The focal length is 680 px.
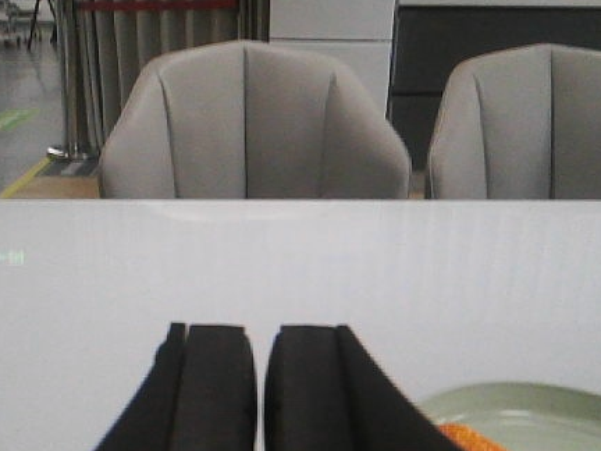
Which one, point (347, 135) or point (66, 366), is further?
point (347, 135)

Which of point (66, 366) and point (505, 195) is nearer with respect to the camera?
point (66, 366)

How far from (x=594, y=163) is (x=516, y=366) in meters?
0.786

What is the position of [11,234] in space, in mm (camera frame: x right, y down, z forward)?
(-318, 10, 738)

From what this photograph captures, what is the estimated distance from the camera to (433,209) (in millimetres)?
876

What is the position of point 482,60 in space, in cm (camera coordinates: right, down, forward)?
(31.7, -29.0, 121.6)

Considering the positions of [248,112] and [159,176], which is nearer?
[159,176]

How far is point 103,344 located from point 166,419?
1.556 feet

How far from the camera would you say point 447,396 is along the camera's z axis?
1.415ft

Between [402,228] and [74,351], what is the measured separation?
0.415m

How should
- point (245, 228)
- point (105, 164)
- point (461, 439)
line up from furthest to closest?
1. point (105, 164)
2. point (245, 228)
3. point (461, 439)

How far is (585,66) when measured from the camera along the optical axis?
47.59 inches

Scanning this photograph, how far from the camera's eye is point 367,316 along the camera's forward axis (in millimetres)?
593

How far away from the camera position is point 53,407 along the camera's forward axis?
1.493 feet

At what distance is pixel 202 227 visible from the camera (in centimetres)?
78.7

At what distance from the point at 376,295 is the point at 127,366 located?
23.9 cm

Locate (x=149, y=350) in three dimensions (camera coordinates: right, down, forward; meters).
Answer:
(-0.118, 0.097, 0.529)

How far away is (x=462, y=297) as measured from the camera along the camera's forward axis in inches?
24.91

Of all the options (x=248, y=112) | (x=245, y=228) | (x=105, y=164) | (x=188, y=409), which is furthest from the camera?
(x=248, y=112)

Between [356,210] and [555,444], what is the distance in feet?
1.546

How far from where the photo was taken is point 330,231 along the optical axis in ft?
2.577

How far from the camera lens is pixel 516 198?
3.960 feet

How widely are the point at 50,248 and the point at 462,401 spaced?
0.464m
